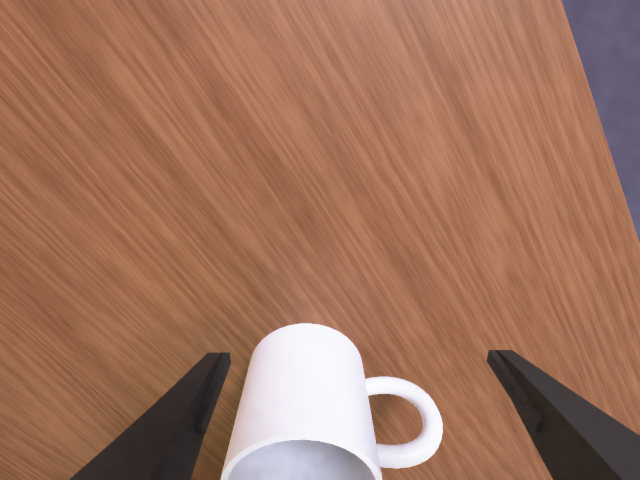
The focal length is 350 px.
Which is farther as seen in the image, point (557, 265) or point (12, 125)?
point (557, 265)

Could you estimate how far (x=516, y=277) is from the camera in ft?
0.687

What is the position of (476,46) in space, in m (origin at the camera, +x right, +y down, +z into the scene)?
(0.073, -0.090, 0.164)

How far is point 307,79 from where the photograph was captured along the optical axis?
16.8cm

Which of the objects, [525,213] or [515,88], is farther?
[525,213]

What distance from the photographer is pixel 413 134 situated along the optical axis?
178 mm

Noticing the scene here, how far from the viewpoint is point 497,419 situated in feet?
0.828

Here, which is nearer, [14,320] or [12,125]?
[12,125]

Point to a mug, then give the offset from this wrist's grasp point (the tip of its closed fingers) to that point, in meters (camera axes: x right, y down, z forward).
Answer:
[318,405], offset (-0.013, 0.038, 0.046)

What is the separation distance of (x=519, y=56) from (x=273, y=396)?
19.9cm

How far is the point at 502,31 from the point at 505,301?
0.147 metres

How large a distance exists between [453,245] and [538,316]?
77 millimetres

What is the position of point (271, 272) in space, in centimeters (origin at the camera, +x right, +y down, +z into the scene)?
(-2.8, 1.9, 20.7)

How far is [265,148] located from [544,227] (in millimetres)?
160

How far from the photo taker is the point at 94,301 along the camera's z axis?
213 millimetres

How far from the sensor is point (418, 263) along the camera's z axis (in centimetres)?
20.5

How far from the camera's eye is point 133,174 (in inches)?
7.26

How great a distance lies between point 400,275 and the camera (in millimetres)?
208
